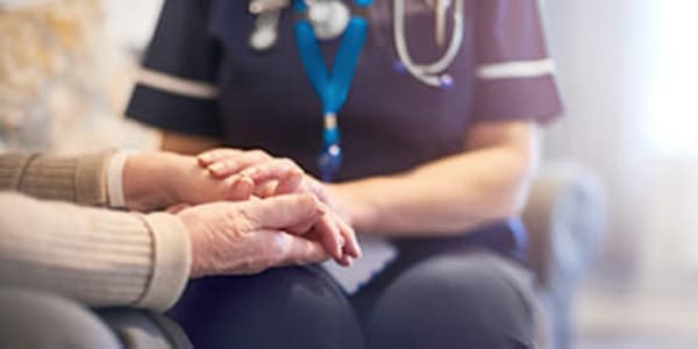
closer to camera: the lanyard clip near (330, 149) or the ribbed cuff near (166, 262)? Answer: The ribbed cuff is closer.
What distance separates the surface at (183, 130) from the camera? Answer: Roughly 1.83 meters from the viewpoint.
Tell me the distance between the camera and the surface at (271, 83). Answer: It's roughly 1.76 meters from the lens.
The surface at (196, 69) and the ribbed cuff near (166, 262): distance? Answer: Looks like 0.56 meters.
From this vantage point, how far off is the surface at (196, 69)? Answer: Approximately 1.84 meters.
